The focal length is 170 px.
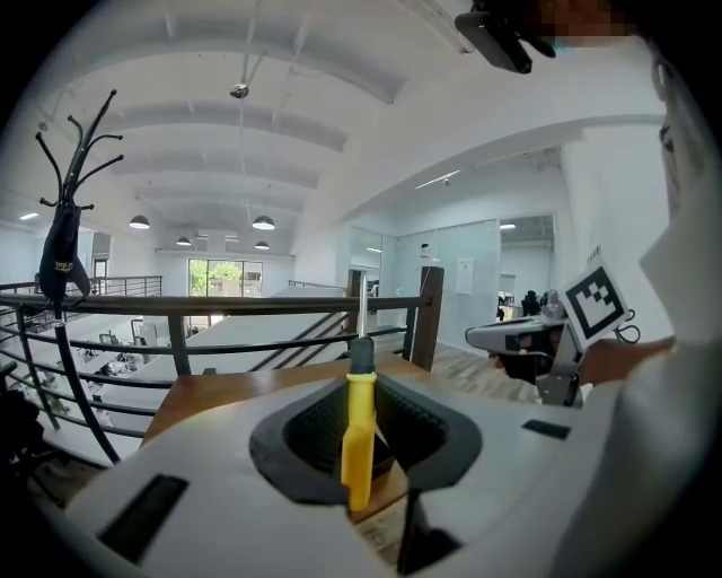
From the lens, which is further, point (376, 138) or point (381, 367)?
point (376, 138)

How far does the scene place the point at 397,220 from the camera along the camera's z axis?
4391 millimetres

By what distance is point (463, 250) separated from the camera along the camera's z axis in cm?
306.6

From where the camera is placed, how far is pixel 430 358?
1463 millimetres

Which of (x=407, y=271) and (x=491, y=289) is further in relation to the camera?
(x=407, y=271)

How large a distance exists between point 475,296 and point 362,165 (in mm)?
3041

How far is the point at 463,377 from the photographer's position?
2.001 meters

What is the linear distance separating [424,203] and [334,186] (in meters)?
2.101

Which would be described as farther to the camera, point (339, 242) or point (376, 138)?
point (339, 242)

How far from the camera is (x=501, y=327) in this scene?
0.569 feet

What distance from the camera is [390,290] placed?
4503mm

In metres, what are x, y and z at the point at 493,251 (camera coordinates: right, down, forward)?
(2.425, -0.710, 2.570)

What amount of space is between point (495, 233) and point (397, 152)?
2261mm

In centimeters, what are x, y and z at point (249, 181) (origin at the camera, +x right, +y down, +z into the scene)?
(-293.6, -293.6, 363.8)

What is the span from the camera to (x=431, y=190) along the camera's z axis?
3.400m

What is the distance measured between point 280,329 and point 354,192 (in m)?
2.351

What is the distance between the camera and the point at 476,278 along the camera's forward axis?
2853 millimetres
